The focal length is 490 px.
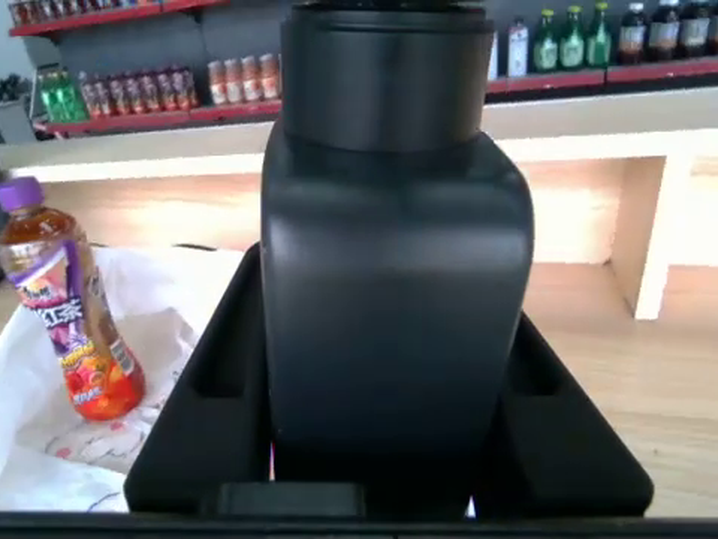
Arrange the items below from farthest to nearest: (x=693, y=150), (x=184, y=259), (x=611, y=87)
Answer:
(x=611, y=87) → (x=184, y=259) → (x=693, y=150)

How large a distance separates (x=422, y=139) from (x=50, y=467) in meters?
0.44

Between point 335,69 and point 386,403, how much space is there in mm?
47

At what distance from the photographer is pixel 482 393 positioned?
7.4 centimetres

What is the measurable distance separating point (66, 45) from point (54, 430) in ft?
6.83

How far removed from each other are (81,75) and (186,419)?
223.9 centimetres

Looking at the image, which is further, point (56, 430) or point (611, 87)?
point (611, 87)

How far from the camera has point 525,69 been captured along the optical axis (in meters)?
1.69

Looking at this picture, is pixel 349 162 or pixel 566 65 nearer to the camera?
pixel 349 162

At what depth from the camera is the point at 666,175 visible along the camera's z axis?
0.41 m

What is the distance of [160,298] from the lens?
19.58 inches

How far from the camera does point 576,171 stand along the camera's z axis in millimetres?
520

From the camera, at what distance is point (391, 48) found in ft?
0.19

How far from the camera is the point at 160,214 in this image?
0.68m

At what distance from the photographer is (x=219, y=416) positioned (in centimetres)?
7.6

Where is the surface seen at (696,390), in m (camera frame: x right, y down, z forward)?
(0.261, 0.094, 0.400)

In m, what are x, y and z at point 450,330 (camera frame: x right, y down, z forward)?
(0.012, 0.008, 0.067)

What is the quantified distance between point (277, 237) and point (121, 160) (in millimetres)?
540

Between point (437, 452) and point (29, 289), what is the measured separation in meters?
0.37

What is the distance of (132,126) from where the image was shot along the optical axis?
1.90 m

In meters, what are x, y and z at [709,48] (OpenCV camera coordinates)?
(1.033, -0.653, 1.524)

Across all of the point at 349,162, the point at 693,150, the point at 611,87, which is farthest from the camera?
the point at 611,87

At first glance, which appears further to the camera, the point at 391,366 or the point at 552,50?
the point at 552,50
